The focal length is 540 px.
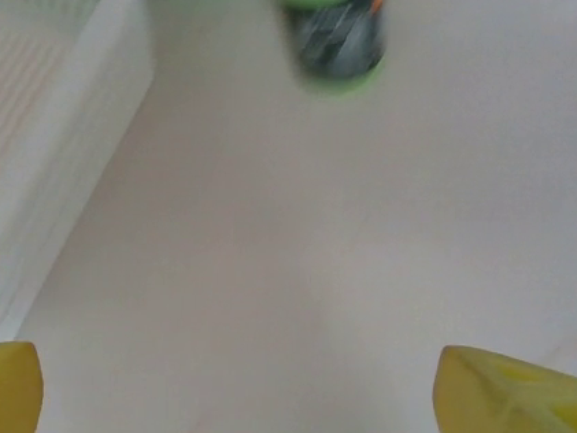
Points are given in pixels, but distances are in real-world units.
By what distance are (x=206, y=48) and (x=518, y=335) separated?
21.9 centimetres

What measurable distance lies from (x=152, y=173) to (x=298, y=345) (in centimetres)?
12.1

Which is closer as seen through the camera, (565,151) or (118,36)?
(118,36)

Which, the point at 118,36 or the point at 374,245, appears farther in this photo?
the point at 374,245

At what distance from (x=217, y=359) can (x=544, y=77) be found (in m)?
0.212

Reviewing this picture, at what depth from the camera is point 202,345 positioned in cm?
26.2

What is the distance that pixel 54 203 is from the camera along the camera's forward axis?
0.249 m

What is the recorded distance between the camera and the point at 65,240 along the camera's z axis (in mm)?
287

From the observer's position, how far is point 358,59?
0.261 meters

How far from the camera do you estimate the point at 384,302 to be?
0.840 feet

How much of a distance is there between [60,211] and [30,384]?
0.189 meters

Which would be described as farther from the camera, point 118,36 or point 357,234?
point 357,234

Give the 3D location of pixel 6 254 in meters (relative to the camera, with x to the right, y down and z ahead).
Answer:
(-0.122, 0.017, 0.223)

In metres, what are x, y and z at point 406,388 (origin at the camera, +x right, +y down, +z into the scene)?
(0.050, 0.074, 0.245)

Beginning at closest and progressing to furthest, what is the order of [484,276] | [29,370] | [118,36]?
[29,370], [118,36], [484,276]

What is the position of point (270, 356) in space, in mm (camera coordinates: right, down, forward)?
(-9, 65, 256)

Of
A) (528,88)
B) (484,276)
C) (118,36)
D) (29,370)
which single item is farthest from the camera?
(528,88)

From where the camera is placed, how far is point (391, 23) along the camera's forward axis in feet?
0.973

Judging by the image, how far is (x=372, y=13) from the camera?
23.5 centimetres

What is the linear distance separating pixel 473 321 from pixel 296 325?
78 millimetres

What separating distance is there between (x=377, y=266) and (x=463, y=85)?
104mm

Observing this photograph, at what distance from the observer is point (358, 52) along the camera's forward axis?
0.835 feet

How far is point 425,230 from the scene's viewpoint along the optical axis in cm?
26.2
